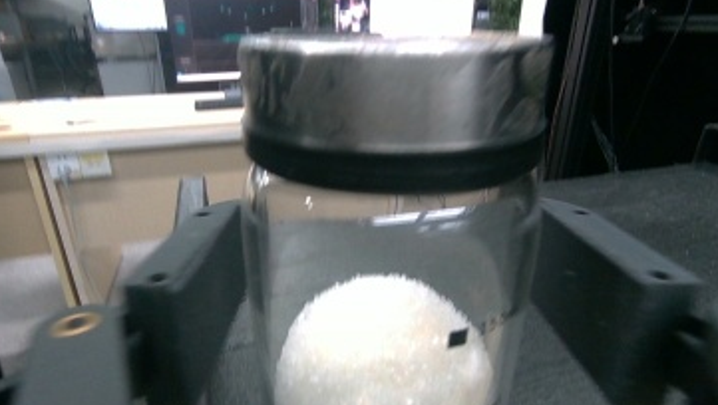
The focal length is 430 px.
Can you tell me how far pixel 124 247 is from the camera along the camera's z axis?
54.31 inches

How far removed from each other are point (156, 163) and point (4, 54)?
2.401 meters

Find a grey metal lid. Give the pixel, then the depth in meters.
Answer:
(394, 98), 0.058 meters

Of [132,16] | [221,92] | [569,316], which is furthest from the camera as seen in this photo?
[132,16]

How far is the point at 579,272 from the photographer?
86 millimetres

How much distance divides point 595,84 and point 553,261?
1312mm

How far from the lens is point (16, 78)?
2.848 metres

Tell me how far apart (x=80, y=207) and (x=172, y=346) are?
4.786ft

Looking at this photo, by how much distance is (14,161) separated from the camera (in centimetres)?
116.9

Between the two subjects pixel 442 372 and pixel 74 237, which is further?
pixel 74 237

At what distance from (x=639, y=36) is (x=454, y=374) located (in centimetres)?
129.9

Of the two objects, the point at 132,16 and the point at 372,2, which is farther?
the point at 132,16

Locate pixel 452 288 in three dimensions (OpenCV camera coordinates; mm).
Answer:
(15, 14, 72)

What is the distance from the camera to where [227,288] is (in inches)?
3.58

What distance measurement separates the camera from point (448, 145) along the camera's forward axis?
0.197ft

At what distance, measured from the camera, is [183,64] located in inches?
60.16

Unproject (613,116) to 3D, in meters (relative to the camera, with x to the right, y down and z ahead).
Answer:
(0.736, -0.251, 1.252)

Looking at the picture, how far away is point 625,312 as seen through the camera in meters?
0.076
